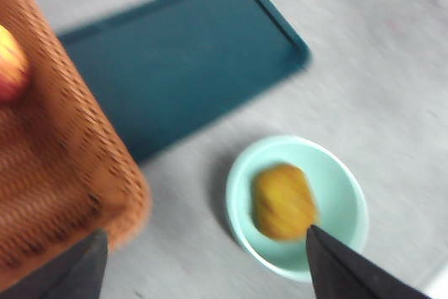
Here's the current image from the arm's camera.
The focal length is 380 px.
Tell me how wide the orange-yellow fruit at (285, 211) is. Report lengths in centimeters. 5.3
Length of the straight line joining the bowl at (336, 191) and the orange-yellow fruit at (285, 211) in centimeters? 6.0
